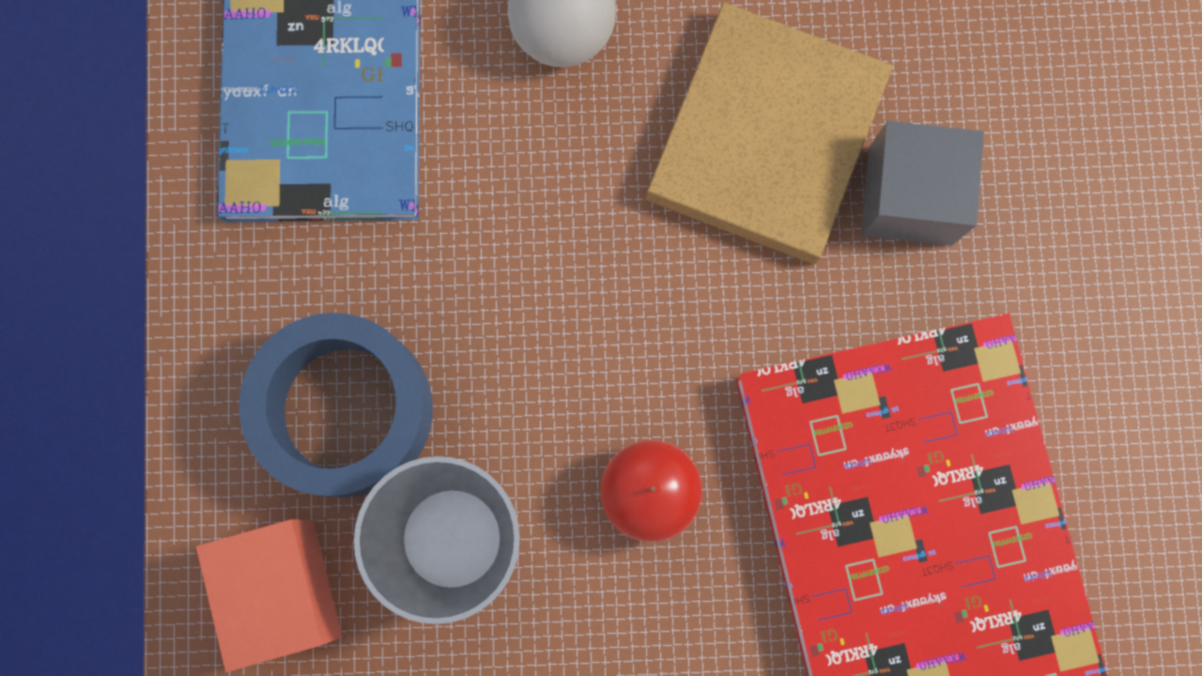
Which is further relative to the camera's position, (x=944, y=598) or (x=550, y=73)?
(x=550, y=73)

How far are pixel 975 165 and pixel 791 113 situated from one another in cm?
11.7

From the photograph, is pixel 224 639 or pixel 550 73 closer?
pixel 224 639

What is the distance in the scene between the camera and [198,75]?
870 mm

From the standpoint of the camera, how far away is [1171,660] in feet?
2.680

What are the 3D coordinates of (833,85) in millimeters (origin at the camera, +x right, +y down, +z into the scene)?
(144, -156, 843)

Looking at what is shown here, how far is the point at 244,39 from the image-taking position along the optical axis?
856 mm

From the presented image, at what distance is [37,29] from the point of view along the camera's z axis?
1659 millimetres

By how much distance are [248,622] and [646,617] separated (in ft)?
0.764

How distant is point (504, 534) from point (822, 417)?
200mm

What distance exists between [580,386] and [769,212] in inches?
6.20

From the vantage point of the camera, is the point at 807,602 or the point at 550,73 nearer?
the point at 807,602

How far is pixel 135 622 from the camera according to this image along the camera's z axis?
1559mm

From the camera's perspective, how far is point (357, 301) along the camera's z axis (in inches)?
33.42

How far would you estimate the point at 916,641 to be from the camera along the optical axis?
79.1 cm

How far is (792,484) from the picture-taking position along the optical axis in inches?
31.67

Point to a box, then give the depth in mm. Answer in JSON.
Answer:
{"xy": [769, 133], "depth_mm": 839}

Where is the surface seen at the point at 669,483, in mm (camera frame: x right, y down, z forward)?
(39, 84, 778)
